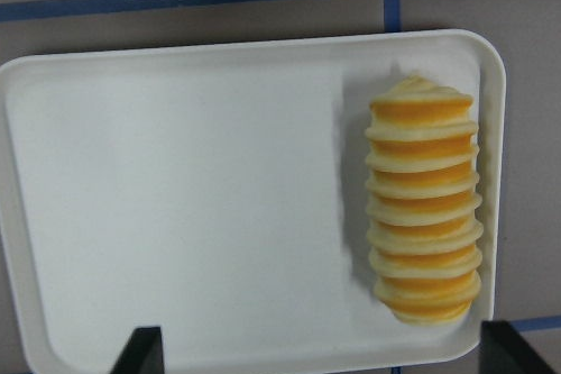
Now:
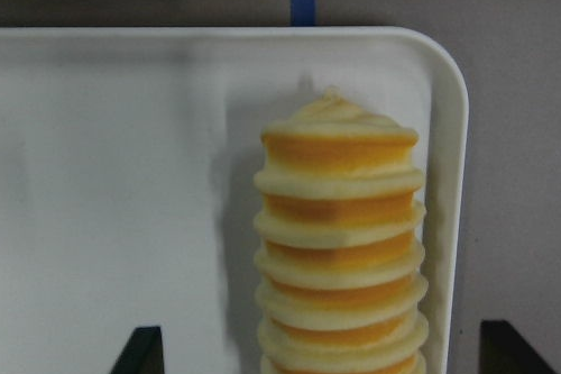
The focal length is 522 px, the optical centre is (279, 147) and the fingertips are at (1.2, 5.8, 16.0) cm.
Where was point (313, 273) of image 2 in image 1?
[408, 189]
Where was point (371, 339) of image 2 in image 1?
[446, 232]
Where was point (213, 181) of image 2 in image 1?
[335, 137]
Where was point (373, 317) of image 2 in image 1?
[447, 216]
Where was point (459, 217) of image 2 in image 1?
[501, 156]
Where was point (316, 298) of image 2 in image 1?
[411, 205]
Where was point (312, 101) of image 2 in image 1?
[402, 80]
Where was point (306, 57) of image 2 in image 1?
[395, 52]
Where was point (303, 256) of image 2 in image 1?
[401, 178]
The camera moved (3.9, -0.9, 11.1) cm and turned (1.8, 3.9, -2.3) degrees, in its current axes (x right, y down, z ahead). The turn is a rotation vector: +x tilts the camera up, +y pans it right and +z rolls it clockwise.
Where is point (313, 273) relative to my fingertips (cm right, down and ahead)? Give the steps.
Match in image 1: (408, 189)
Lens distortion: small
With the camera's turn undone = (408, 189) rotated by (-1.8, -3.9, 2.3) degrees = (369, 209)
Parallax in y = 209 - 273 = -64 px
Pixels from centre = 209 - 147 = 62 px
Depth = (focal length * move down - pixels from centre * move ahead) / parallax = (522 * (-0.9) - 62 * 11.1) / (-64) = (-469.8 - 688.2) / (-64) = -1158 / (-64) = 18.1 cm
Right of the camera = (x - centre x) * depth / focal length = (313 - 279) * 18.1 / 522 = 1.2 cm
Down from the camera = (y - centre y) * depth / focal length = (273 - 147) * 18.1 / 522 = 4.4 cm
From the fingertips = (right, down, depth) - fingertips = (1.2, 4.4, 18.1) - (1.2, 5.8, 16.0) = (0.0, -1.4, 2.1) cm
Between the fingers? no
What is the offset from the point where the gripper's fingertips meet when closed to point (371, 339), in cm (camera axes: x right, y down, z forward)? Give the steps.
Match in image 1: (446, 232)
Lens distortion: small
With the camera's turn undone = (446, 232) rotated by (-1.8, -3.9, 2.3) degrees = (405, 253)
Parallax in y = 253 - 339 = -86 px
Pixels from centre = 253 - 147 = 106 px
Depth = (focal length * move down - pixels from centre * move ahead) / parallax = (522 * (-0.9) - 106 * 11.1) / (-86) = (-469.8 - 1176.6) / (-86) = -1646.4 / (-86) = 19.1 cm
Right of the camera = (x - centre x) * depth / focal length = (371 - 279) * 19.1 / 522 = 3.4 cm
Down from the camera = (y - centre y) * depth / focal length = (339 - 147) * 19.1 / 522 = 7.0 cm
From the fingertips = (right, down, depth) - fingertips = (3.4, 7.0, 19.1) - (1.2, 5.8, 16.0) = (2.2, 1.2, 3.1) cm
Between the fingers? no
